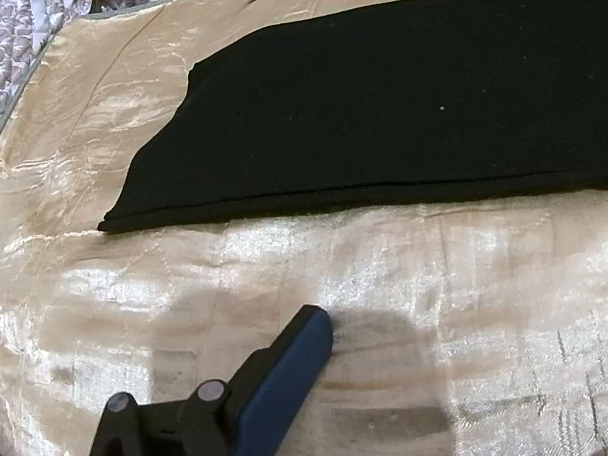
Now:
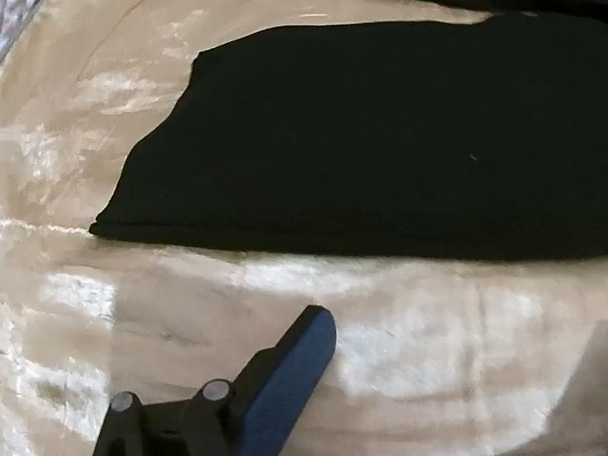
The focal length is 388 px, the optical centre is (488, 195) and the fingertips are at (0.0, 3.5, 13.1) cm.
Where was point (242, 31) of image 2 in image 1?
[233, 38]
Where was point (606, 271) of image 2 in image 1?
[584, 201]
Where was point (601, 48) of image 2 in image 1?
out of view
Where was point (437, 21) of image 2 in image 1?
out of view
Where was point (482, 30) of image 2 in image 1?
out of view
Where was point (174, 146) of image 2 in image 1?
[174, 145]
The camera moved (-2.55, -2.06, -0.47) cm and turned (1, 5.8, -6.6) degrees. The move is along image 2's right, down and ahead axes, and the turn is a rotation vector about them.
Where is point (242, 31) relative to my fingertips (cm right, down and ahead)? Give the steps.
Match in image 1: (233, 38)
Lens distortion: too large to triangulate
Estimated depth ~ 21.7 cm
Right of the camera ~ -17.5 cm
Down from the camera ~ -11.7 cm
Offset = (right, down, depth) - fingertips = (-17.5, -11.7, 21.7) - (0.0, 3.5, 13.1) = (-17.5, -15.2, 8.6) cm
If I closed now, would that point be between the fingertips? no
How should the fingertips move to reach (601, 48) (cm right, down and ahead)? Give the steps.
Match in image 1: out of view, so can't triangulate
Estimated depth ~ 23.8 cm
Right of the camera ~ 7.5 cm
Down from the camera ~ -9.8 cm
Offset = (right, down, depth) - fingertips = (7.5, -9.8, 23.8) - (0.0, 3.5, 13.1) = (7.5, -13.3, 10.7) cm
If I closed now, would that point be between the fingertips? no
